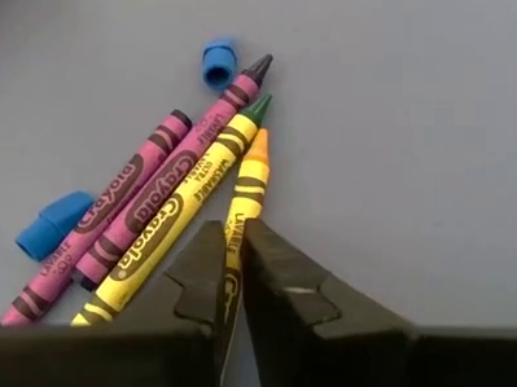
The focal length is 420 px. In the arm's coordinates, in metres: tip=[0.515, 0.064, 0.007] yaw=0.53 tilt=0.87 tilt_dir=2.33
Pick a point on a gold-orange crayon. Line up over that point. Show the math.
Gold-orange crayon: pixel (250, 166)
Where the gripper would land: (242, 250)
Gap right in the picture ~ 0.004 m
Gap up in the picture ~ 0.023 m
Picture right, in the arm's axes = (cos(yaw), sin(yaw)) = (cos(0.53), sin(0.53)) = (0.863, 0.506)
Picture up, in the arm's axes = (-sin(yaw), cos(yaw)) = (-0.506, 0.863)
Move = gap right * picture right + gap up * picture up = 0.004 * (0.863, 0.506) + 0.023 * (-0.506, 0.863) = (-0.008, 0.022) m
Target = tip + move = (0.515, 0.064) + (-0.008, 0.022) = (0.507, 0.086) m
Distance to move = sqrt((-0.008)**2 + 0.022**2) = 0.023 m
Lined up already (within 0.02 m)? 0.023 >= 0.02, so no
